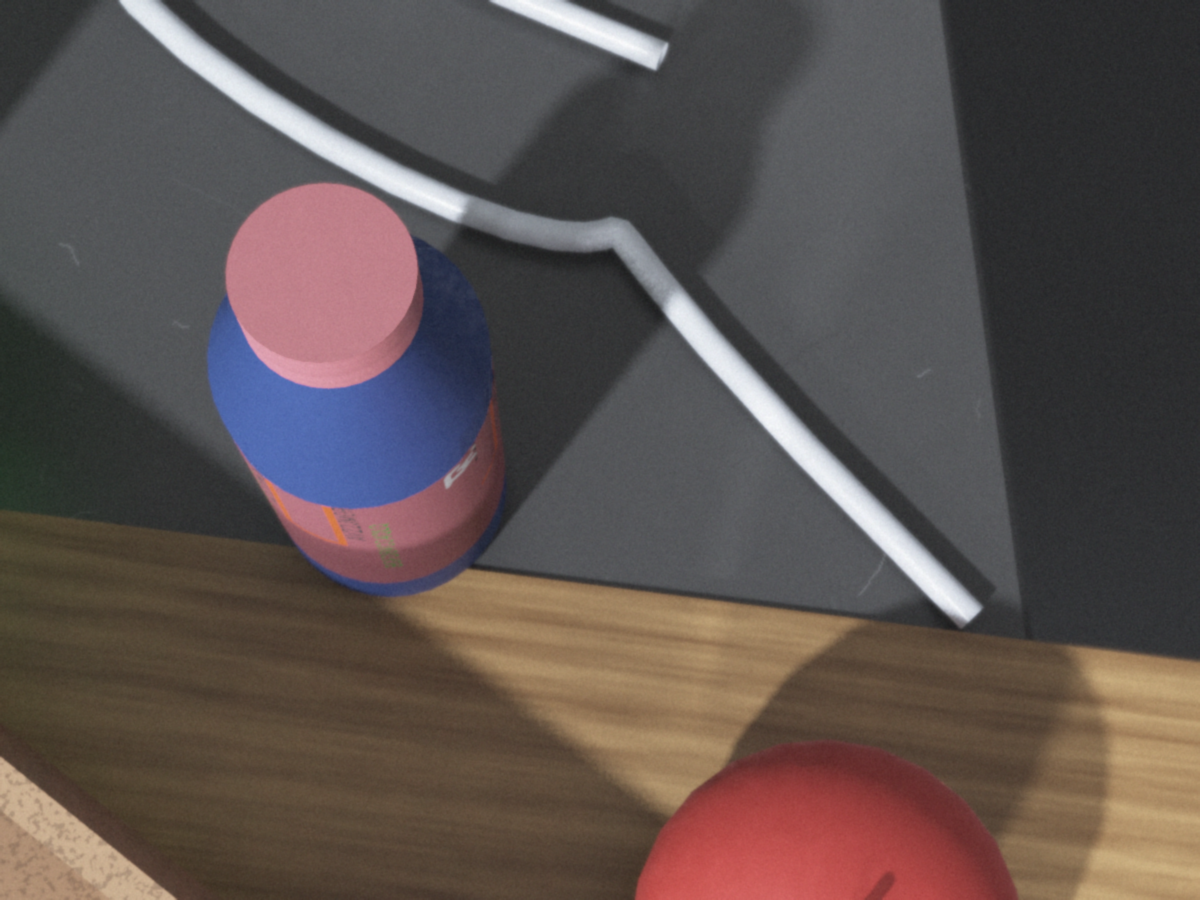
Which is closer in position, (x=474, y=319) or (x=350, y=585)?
(x=474, y=319)

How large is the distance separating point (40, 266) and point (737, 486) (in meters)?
0.166

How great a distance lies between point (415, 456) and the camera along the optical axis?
0.345m

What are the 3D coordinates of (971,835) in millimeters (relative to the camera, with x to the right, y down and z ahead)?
(68, 71, 368)

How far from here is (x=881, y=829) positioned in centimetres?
35.9

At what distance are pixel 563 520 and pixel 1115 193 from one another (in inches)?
31.55

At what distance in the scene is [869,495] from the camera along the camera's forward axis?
1.432ft

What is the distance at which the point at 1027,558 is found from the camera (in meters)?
1.104

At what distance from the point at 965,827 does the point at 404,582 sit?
0.128m

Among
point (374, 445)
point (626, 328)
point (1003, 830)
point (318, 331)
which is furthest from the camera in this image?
point (626, 328)

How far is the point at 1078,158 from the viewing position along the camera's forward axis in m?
1.170

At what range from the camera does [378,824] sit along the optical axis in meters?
0.422

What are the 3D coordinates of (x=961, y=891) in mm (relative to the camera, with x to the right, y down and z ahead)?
(64, 79, 358)

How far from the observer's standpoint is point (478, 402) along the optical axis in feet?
1.150

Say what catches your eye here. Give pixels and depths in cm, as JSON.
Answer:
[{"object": "bottle", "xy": [360, 390], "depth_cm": 32.8}]

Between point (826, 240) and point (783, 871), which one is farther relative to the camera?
point (826, 240)

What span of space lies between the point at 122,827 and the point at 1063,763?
7.74 inches

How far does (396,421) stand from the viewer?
33.6 centimetres
